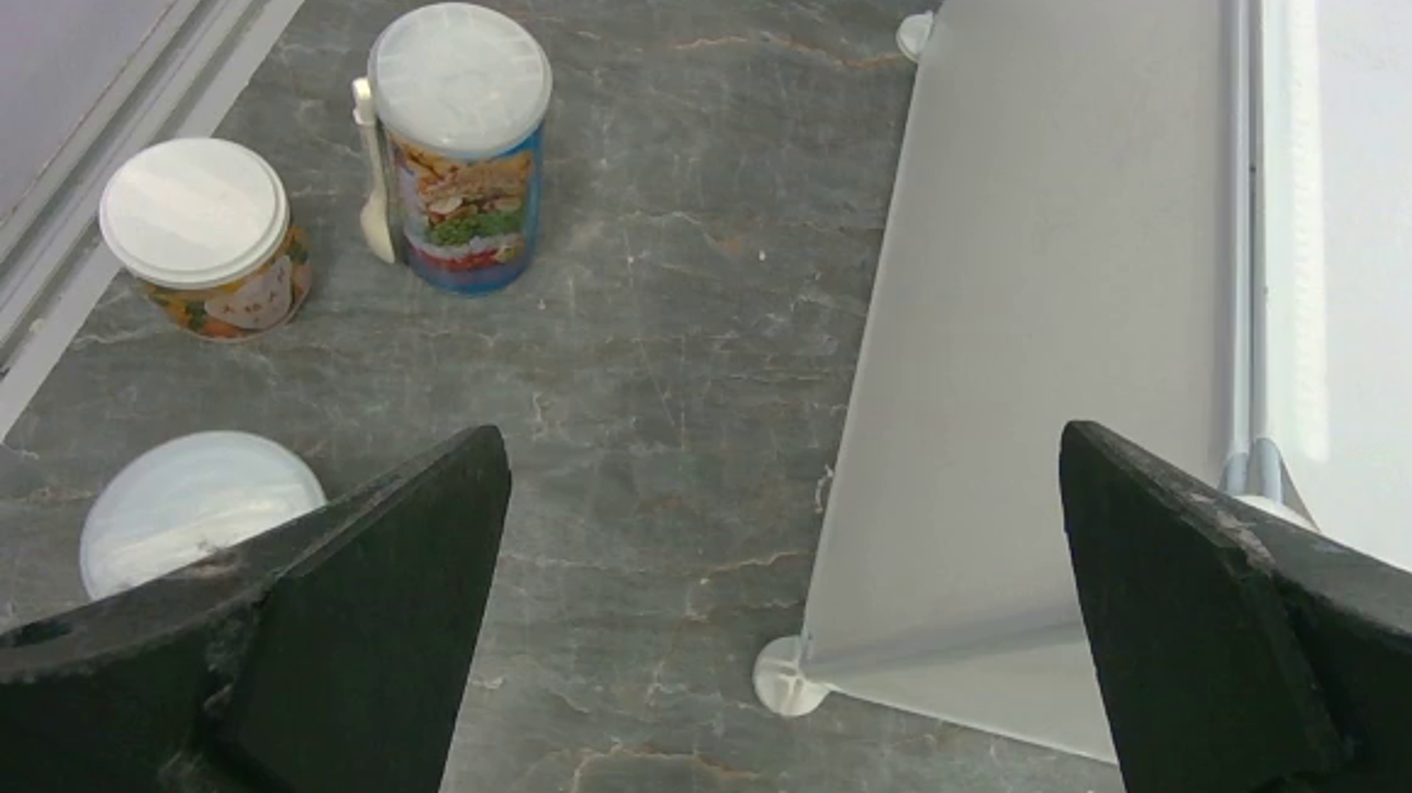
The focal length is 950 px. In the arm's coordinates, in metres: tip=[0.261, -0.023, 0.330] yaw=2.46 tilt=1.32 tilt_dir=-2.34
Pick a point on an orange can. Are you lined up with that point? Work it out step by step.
Orange can: at (200, 234)
Where the gripper would land if it went straight down: (575, 650)
Error right in the image ≈ -0.166 m
Error up in the image ≈ 0.146 m
Image right, in the arm's axes = (cos(yaw), sin(yaw)) = (cos(2.46), sin(2.46)) = (-0.777, 0.630)
Image up, in the arm's axes = (-sin(yaw), cos(yaw)) = (-0.630, -0.777)
Move = error right · image right + error up · image up = -0.166 · (-0.777, 0.630) + 0.146 · (-0.630, -0.777) = (0.037, -0.218) m
Target = tip + move = (0.261, -0.023) + (0.037, -0.218) = (0.298, -0.241) m
Length of the move = √(0.037² + (-0.218)²) = 0.221 m
Lined up (within 0.02 m)? 0.221 ≥ 0.02, so no
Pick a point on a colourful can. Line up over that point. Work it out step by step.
Colourful can: at (458, 139)
Where the gripper would land if it went straight down: (575, 650)
Error right in the image ≈ -0.070 m
Error up in the image ≈ 0.165 m
Image right, in the arm's axes = (cos(yaw), sin(yaw)) = (cos(2.46), sin(2.46)) = (-0.777, 0.630)
Image up, in the arm's axes = (-sin(yaw), cos(yaw)) = (-0.630, -0.777)
Move = error right · image right + error up · image up = -0.070 · (-0.777, 0.630) + 0.165 · (-0.630, -0.777) = (-0.050, -0.172) m
Target = tip + move = (0.261, -0.023) + (-0.050, -0.172) = (0.211, -0.195) m
Length of the move = √((-0.050)² + (-0.172)²) = 0.179 m
Lined up before moving (within 0.02 m)? 0.179 ≥ 0.02, so no
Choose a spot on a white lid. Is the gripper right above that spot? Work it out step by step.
White lid: at (191, 502)
Where the gripper would land if it went straight down: (575, 650)
Error right in the image ≈ -0.143 m
Error up in the image ≈ 0.038 m
Image right, in the arm's axes = (cos(yaw), sin(yaw)) = (cos(2.46), sin(2.46)) = (-0.777, 0.630)
Image up, in the arm's axes = (-sin(yaw), cos(yaw)) = (-0.630, -0.777)
Move = error right · image right + error up · image up = -0.143 · (-0.777, 0.630) + 0.038 · (-0.630, -0.777) = (0.087, -0.120) m
Target = tip + move = (0.261, -0.023) + (0.087, -0.120) = (0.348, -0.143) m
Length of the move = √(0.087² + (-0.120)²) = 0.148 m
Lined up (within 0.02 m)? 0.148 ≥ 0.02, so no
